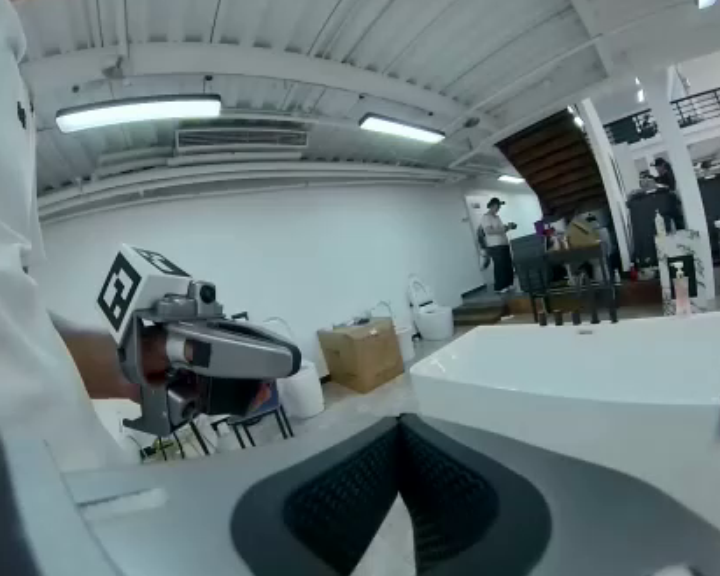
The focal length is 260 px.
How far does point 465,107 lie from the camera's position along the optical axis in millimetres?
2716

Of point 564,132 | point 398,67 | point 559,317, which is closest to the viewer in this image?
point 559,317

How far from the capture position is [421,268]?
4.357 m

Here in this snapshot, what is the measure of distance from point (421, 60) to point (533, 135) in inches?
99.41

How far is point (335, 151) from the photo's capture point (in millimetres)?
3437

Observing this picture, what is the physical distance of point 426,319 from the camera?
12.536 feet

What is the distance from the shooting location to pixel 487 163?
4.592m

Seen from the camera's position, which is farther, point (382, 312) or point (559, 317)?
point (382, 312)

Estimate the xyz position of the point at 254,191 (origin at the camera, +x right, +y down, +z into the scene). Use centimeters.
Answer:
(-131.2, -117.4, 313.4)

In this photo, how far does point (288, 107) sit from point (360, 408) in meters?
2.961

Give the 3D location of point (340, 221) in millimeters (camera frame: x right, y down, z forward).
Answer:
(-283, -938, 3710)

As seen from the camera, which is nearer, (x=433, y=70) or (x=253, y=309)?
(x=433, y=70)

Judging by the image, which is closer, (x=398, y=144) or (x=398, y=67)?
(x=398, y=67)

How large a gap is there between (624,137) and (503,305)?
7.115 meters

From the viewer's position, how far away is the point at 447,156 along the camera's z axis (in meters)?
4.258

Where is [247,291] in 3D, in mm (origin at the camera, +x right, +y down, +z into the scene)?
(-1286, 37, 2989)

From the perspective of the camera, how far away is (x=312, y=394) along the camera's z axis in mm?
2463

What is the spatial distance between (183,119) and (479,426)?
3134 millimetres

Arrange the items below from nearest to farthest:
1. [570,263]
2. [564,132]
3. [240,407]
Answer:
1. [240,407]
2. [570,263]
3. [564,132]

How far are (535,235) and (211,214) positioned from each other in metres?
4.225

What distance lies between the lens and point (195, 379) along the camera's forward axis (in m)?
0.219

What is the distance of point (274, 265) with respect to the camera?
3.179 m

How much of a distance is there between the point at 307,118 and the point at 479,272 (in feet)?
14.537
